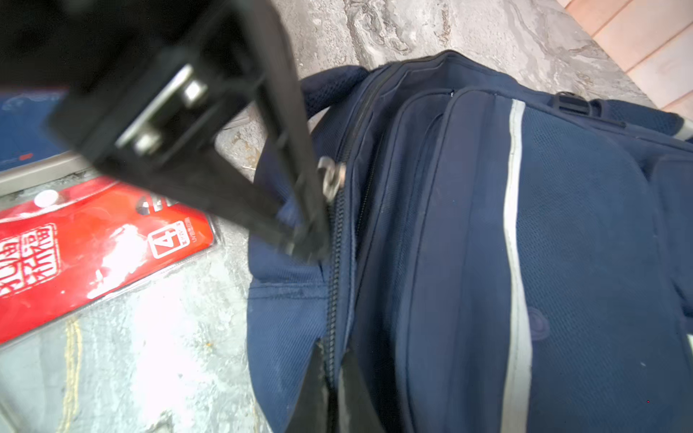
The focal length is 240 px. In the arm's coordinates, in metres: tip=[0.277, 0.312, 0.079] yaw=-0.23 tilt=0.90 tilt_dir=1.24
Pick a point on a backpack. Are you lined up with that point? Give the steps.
Backpack: pixel (562, 262)
Going straight down, the gripper lands at: (326, 349)
Error right in the picture ≈ 0.131 m
Error up in the picture ≈ 0.037 m
Picture right, in the arm's axes = (cos(yaw), sin(yaw)) = (cos(-0.23), sin(-0.23)) = (0.974, -0.228)
Picture up, in the arm's axes = (-sin(yaw), cos(yaw)) = (0.228, 0.974)
Move = error right × picture right + error up × picture up = 0.131 × (0.974, -0.228) + 0.037 × (0.228, 0.974) = (0.136, 0.006) m
Target = tip + move = (0.277, 0.312) + (0.136, 0.006) = (0.413, 0.318) m
Distance to move = √(0.136² + 0.006²) = 0.136 m
Lined up (within 0.02 m)? 0.136 ≥ 0.02, so no
